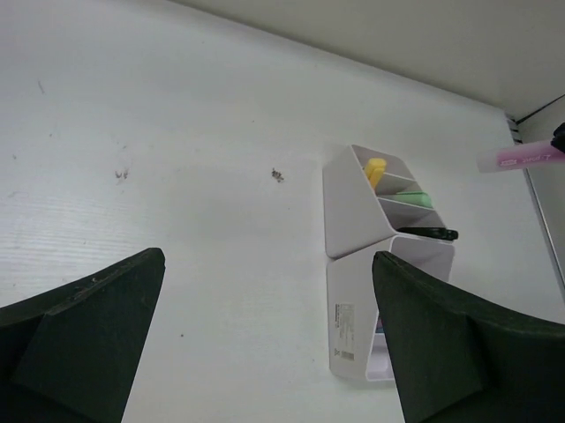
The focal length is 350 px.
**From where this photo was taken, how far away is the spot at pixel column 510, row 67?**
The camera sees the spot at pixel column 510, row 67 at a depth of 0.685 m.

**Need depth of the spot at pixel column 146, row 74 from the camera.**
The range from the camera to the spot at pixel column 146, row 74 is 0.444 m.

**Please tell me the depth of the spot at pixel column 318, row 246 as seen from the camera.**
Judging by eye, the spot at pixel column 318, row 246 is 0.473 m from the camera.

